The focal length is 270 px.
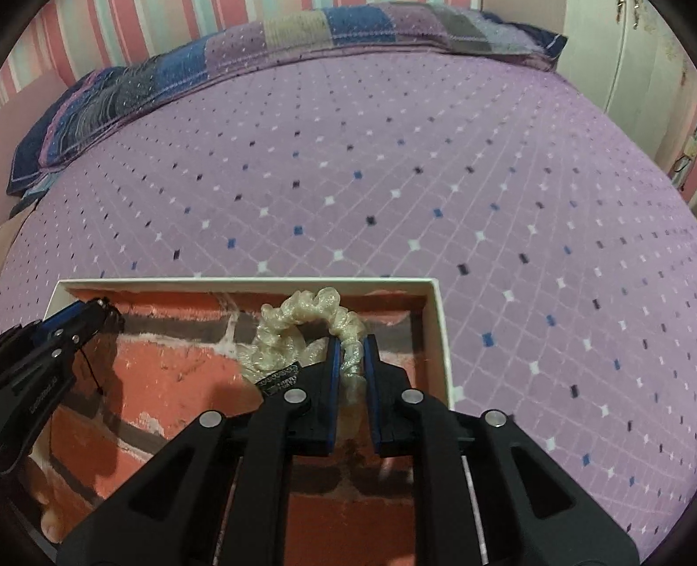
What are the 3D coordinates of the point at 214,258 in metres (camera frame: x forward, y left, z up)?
(0.187, 0.100, 0.018)

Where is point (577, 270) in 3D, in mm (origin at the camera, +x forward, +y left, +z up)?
(160, -183, 9)

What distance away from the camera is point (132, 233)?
0.21 metres

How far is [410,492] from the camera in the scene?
106 mm

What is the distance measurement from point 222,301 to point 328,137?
0.20 metres

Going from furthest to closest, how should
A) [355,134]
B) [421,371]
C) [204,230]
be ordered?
[355,134], [204,230], [421,371]

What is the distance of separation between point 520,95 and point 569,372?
0.51 m

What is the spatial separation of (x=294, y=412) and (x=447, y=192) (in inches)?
8.00

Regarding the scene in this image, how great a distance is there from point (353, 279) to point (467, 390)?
88 mm

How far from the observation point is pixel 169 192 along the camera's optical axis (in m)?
0.24

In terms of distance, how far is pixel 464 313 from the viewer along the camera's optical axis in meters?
0.15

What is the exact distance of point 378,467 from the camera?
11.5 cm

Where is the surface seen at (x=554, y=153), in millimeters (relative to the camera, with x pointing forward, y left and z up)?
(243, -262, 163)

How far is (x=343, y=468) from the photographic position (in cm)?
11.5

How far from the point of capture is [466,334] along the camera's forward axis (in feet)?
0.49

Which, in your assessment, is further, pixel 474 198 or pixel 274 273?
pixel 474 198

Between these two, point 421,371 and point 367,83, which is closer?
point 421,371

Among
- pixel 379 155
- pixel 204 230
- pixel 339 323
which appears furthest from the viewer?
pixel 379 155

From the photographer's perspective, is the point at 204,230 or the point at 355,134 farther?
the point at 355,134

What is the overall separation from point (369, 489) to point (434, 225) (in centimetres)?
17.6

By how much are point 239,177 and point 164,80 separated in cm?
62.6

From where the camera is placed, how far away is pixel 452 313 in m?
0.16

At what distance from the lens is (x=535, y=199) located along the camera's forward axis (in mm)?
201
